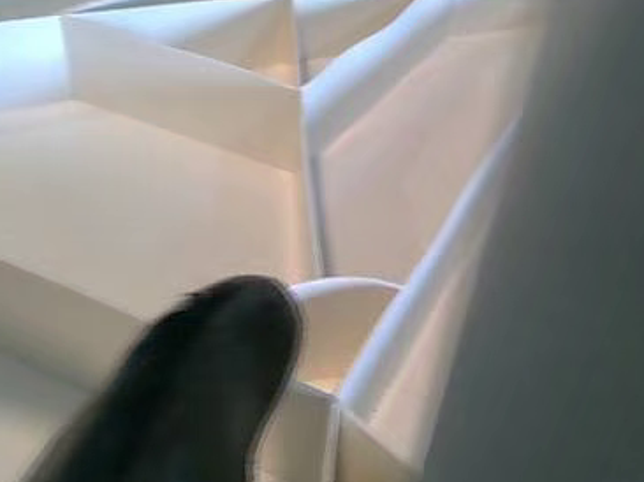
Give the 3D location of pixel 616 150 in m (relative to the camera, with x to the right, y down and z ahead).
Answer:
(0.042, -0.013, 0.096)

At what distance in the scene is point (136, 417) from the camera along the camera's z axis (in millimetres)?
68

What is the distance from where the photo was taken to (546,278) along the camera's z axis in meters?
0.096

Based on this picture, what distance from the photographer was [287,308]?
0.096 meters

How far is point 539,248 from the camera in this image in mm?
99

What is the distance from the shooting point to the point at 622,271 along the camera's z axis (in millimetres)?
86

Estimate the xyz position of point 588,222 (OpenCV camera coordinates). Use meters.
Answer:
(0.037, -0.003, 0.093)

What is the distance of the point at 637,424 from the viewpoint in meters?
0.078

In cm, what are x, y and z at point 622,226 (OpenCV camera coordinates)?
(4.0, -0.2, 8.8)

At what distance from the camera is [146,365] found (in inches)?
2.90

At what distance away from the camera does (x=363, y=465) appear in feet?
0.334

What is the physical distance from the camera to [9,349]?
4.96 inches

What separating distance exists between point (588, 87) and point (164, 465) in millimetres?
80
